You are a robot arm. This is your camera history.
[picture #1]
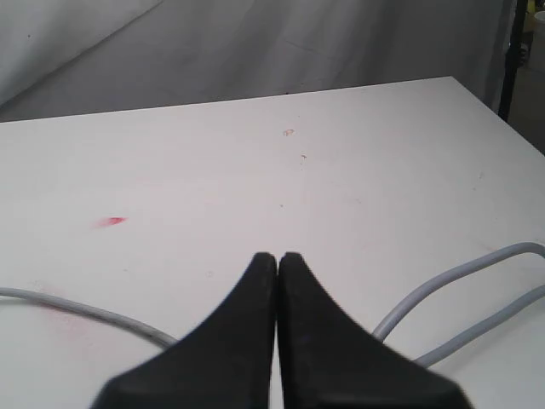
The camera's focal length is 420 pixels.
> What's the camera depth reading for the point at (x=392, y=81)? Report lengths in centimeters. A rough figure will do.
96
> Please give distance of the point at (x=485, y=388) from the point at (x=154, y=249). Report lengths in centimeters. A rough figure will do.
29
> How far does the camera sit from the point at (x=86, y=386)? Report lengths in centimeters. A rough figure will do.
29
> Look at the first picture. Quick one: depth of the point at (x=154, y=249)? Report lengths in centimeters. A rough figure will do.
40
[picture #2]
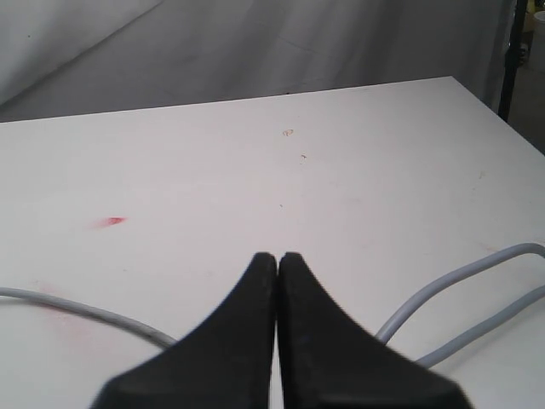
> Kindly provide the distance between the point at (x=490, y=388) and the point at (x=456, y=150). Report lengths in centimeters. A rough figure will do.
29
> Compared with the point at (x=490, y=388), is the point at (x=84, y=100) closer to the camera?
no
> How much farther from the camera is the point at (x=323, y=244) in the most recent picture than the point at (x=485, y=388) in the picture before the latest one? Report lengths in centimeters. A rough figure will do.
12
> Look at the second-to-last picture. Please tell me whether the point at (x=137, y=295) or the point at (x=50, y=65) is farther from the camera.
point at (x=50, y=65)
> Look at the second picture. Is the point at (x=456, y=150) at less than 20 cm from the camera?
no
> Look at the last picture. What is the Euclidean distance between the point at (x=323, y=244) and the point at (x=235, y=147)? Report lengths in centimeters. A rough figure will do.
21
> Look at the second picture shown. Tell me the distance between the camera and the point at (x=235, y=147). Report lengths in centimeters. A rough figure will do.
55
